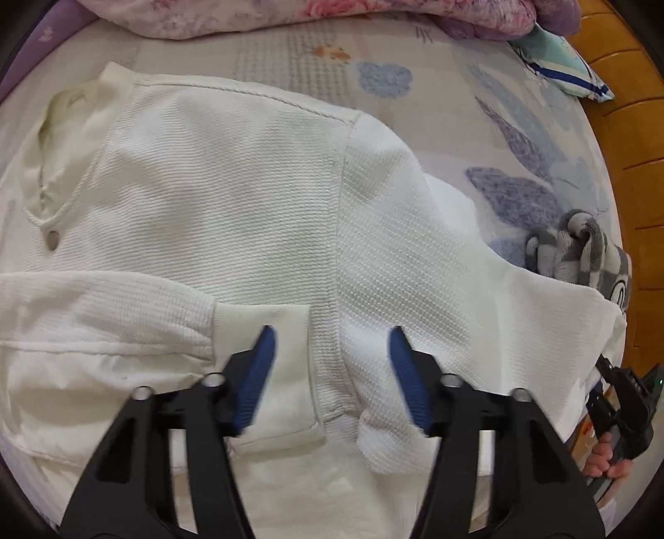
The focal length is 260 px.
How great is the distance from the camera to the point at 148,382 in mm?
123

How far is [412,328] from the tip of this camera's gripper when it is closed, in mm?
49

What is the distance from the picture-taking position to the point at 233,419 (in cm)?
6.4

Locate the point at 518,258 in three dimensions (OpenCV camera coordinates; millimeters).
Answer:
(201, -11, 221)

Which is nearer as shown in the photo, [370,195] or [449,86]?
[370,195]

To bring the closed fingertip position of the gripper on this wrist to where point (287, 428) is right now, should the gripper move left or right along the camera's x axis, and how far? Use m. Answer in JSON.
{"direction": "left", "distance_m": 0.030}

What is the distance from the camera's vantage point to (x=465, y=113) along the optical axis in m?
0.219

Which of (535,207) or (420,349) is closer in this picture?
(420,349)

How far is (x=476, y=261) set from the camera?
0.151 m

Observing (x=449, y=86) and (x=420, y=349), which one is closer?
(x=420, y=349)

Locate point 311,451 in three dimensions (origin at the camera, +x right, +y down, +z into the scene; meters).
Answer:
(-0.016, 0.133, 0.149)

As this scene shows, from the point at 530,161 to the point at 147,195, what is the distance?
422 millimetres

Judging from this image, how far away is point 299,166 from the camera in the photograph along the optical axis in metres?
0.157

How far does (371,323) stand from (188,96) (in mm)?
211

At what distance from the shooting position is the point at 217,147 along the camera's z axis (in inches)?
5.62

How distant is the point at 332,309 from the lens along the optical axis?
160 millimetres

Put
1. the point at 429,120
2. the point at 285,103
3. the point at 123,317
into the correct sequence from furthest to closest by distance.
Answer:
the point at 429,120
the point at 285,103
the point at 123,317

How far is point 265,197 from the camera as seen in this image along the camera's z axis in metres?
0.153

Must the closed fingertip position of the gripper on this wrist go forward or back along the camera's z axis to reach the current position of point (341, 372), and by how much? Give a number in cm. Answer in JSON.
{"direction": "forward", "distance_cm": 3.0}

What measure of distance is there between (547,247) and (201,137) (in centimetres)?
32.4

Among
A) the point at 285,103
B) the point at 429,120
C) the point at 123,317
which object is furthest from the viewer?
the point at 429,120

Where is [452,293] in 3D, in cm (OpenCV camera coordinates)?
(7.3, 1.5, 14.3)

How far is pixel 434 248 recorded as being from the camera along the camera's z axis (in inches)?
5.86

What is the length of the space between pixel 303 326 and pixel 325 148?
0.391 ft

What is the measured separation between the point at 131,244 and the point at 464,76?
1.293 ft

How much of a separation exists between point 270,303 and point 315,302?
0.091 ft

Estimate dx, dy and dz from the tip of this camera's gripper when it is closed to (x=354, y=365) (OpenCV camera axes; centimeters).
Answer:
(1.3, 2.5, 1.8)
